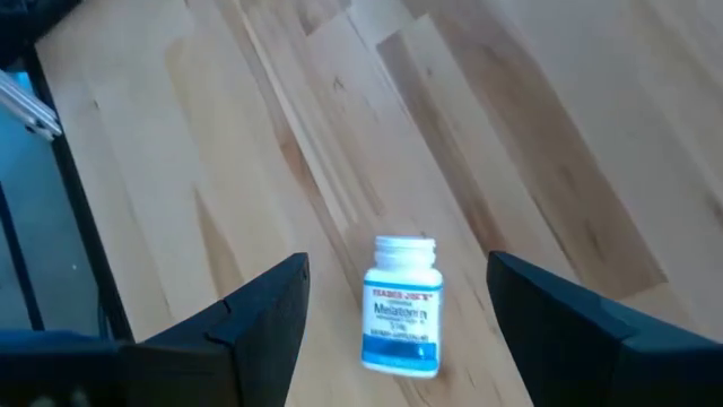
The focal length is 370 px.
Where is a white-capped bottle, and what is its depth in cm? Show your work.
Position in the image: (402, 282)
Endpoints: (400, 374), (404, 236)
Size in pixels = √((404 - 400)² + (374 - 236)²) = 138 px
Real size ≈ 8.1 cm
Distance from the camera = focal length × real size / size in pixels = 370 × 8.1 / 138 = 21.7 cm
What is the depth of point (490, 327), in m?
0.242
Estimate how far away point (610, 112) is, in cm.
22.5
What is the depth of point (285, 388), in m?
0.085
